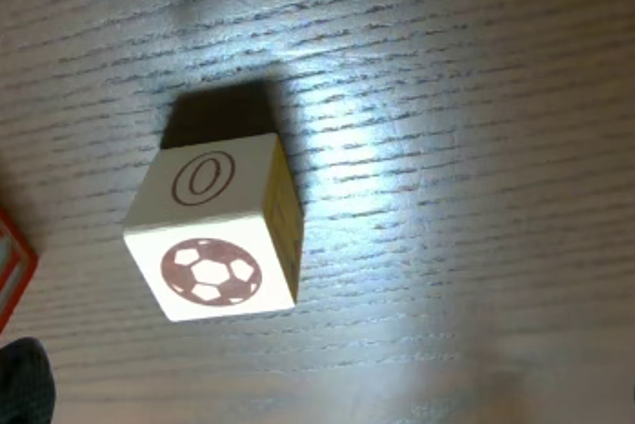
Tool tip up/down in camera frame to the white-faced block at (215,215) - Up.
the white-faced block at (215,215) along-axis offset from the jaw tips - 3.1 cm.
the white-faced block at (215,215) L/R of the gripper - Left.
